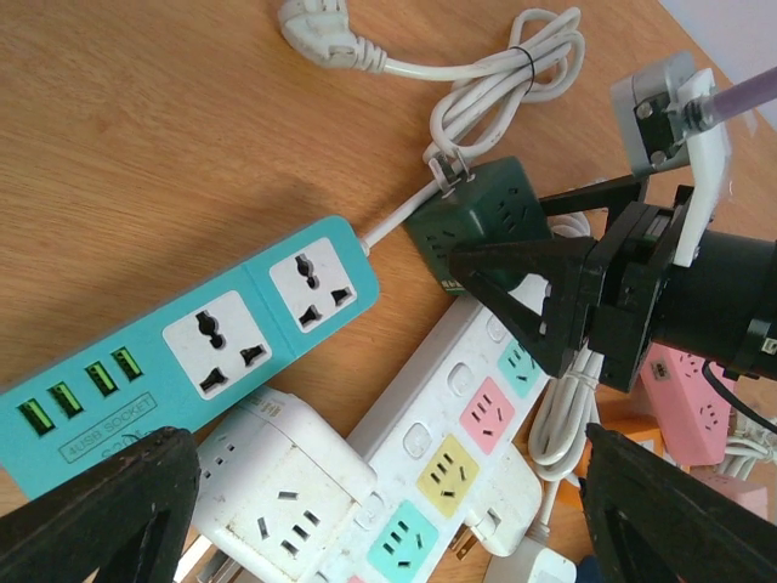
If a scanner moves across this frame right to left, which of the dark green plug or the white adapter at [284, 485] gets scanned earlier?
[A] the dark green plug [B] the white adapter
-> [A] the dark green plug
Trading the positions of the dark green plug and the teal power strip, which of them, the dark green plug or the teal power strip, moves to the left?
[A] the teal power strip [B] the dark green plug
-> [B] the dark green plug
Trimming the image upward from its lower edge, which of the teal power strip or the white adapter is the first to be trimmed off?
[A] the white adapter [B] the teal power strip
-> [A] the white adapter
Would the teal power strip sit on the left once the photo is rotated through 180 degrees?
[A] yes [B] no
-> [B] no
